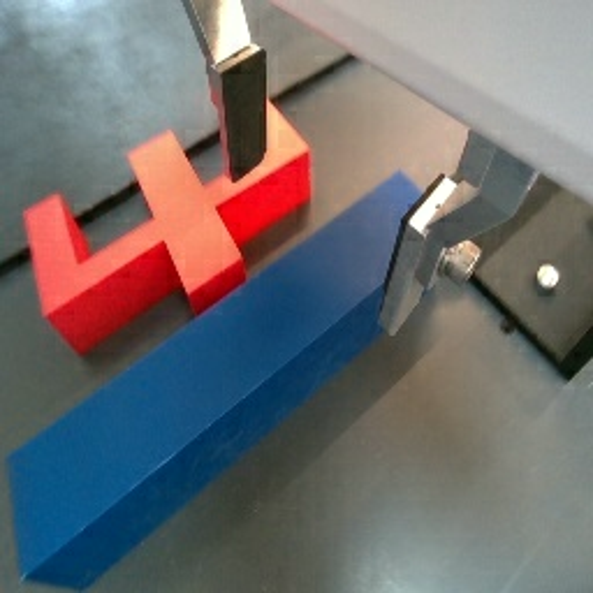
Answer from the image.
<question>Measure the spot at [418, 350] to the spot at [283, 487], straight line. Report lengths in centimetres. Reply in plain English.</question>
<answer>The actual distance between the spot at [418, 350] and the spot at [283, 487] is close to 8.4 centimeters.</answer>
<question>Does the spot at [283, 487] fall at a range of less than 21 centimeters from the camera?</question>
<answer>yep</answer>
<question>How do the spot at [45, 77] and the spot at [253, 552] compare, which is closer to the camera? Reply in plain English.</question>
<answer>Comparing how far the spot at [45, 77] and the spot at [253, 552] are from the camera, the nearer is the spot at [253, 552].</answer>
<question>I'd like the distance from the camera to the spot at [364, 343]. Report lengths in centimetres. Reply in plain English.</question>
<answer>The range from the camera to the spot at [364, 343] is 18.3 centimeters.</answer>
<question>distance from camera to the spot at [418, 350]? Report lengths in centimetres. Reply in plain English.</question>
<answer>The camera sees the spot at [418, 350] at a depth of 18.4 centimeters.</answer>
